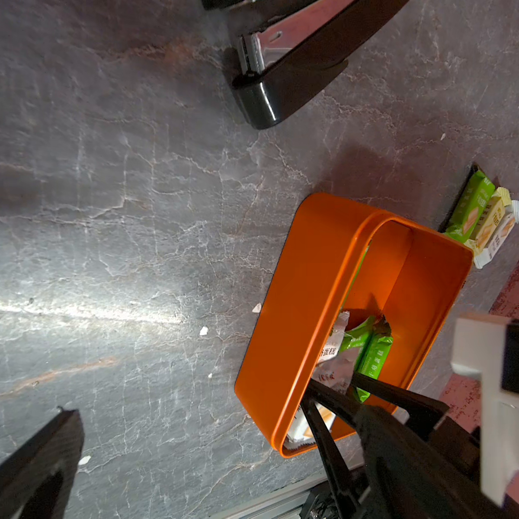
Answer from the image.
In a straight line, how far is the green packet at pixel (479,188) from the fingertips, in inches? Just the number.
15.5
